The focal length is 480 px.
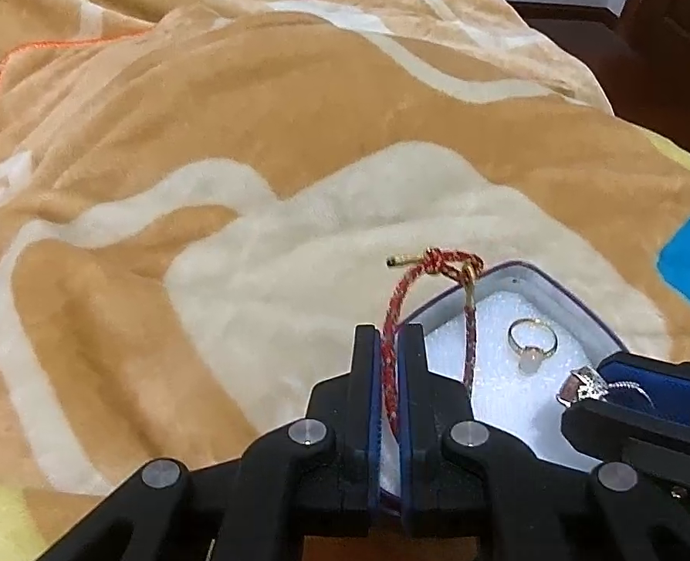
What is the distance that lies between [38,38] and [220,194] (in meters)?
0.317

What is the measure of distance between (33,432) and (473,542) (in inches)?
5.91

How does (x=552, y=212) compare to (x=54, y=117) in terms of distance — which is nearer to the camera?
(x=552, y=212)

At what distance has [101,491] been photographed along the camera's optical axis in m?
0.125

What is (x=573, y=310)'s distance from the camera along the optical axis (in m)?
0.154

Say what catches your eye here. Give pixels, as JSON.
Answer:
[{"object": "red braided bracelet", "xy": [431, 299]}]

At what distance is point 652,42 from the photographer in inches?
59.50

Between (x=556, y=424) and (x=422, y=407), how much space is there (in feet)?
0.243

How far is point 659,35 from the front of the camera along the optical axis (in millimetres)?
1460

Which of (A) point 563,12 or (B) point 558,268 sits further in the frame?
(A) point 563,12

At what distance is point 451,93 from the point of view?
0.249 meters

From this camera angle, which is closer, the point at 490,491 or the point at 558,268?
the point at 490,491

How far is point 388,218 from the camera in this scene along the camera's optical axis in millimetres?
211

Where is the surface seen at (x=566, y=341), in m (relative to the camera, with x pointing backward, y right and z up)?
(-0.157, 0.079, -0.024)

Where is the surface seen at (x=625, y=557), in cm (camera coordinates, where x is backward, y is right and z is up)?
(-4.9, 3.7, -4.0)

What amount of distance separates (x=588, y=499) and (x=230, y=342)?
0.131m

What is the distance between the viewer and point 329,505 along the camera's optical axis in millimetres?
73

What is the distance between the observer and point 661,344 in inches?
6.84
